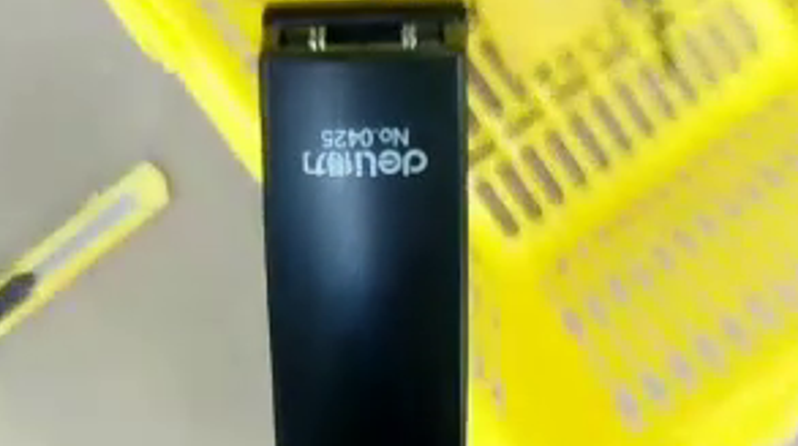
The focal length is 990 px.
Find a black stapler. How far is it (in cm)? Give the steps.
Pixel: (366, 338)
Endpoints: (272, 371), (465, 366)
Apparent span = √((465 − 272)² + (371 − 366)²) = 193 px
Actual span ≈ 2.4 cm
Distance = focal length × actual span ÷ apparent span = 990 × 2.4 ÷ 193 = 12.3 cm
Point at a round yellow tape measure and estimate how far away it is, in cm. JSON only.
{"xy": [537, 4], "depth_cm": 43.8}
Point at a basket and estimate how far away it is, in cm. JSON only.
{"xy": [793, 126], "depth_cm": 41.7}
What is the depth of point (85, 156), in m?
0.48
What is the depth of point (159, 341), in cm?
50.3
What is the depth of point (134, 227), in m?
0.49
